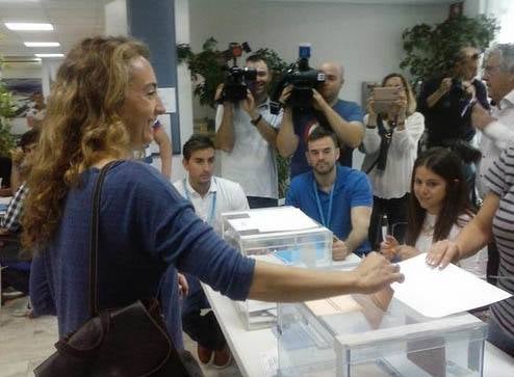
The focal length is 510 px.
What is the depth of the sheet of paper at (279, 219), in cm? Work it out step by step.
Edge pixels: (256, 226), (316, 222)
Actual span ≈ 20.4 cm
Apparent span = √((316 − 256)² + (226 − 222)²) = 60 px
Depth = focal length × actual span ÷ apparent span = 510 × 20.4 ÷ 60 = 173.4 cm
